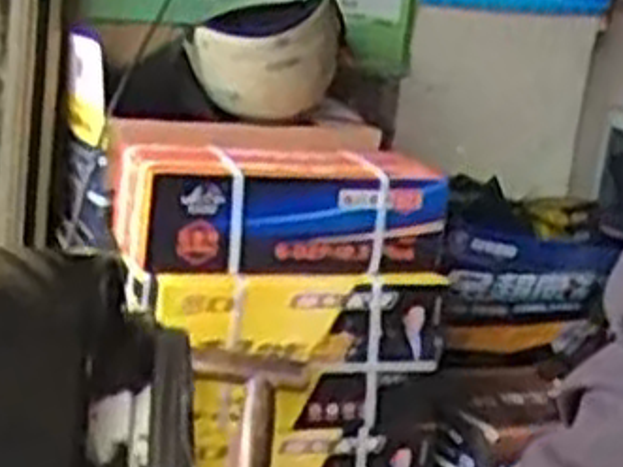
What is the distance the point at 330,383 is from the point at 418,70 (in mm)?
748

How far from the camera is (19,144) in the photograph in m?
2.02

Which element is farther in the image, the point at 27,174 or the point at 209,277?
the point at 27,174

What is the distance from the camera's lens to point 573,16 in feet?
8.16

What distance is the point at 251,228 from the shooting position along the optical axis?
1697 mm

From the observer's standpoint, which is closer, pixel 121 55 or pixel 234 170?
pixel 234 170

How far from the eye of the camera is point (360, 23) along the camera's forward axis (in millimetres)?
2149

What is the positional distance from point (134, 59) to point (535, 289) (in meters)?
0.78

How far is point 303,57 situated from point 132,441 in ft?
5.38

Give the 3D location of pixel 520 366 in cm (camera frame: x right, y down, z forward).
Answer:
(34.6, 22.0, 214.5)

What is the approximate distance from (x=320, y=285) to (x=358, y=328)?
8.4 centimetres

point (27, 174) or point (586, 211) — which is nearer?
point (27, 174)

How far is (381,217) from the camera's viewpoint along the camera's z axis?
176.5cm

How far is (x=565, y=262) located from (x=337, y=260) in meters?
0.61

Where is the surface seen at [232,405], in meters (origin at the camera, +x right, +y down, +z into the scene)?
(-0.107, 0.233, 1.738)

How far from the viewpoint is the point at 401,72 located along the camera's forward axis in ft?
7.51

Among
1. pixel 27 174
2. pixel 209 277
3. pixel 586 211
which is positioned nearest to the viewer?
pixel 209 277

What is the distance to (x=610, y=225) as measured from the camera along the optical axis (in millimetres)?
2285

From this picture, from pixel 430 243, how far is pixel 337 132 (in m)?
0.25

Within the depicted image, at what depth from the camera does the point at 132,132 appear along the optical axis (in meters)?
1.84

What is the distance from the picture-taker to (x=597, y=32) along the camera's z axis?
2.52 meters

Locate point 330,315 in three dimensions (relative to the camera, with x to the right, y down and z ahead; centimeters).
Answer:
(2.5, 11.0, 173.5)

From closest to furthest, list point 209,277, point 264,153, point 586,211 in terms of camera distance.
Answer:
point 209,277 → point 264,153 → point 586,211
